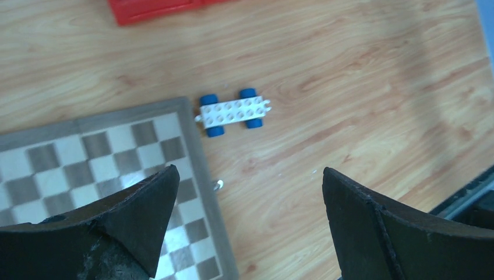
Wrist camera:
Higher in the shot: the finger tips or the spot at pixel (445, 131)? the spot at pixel (445, 131)
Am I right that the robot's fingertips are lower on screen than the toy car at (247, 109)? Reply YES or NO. YES
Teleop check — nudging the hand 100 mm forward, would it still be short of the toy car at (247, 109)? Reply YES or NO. YES
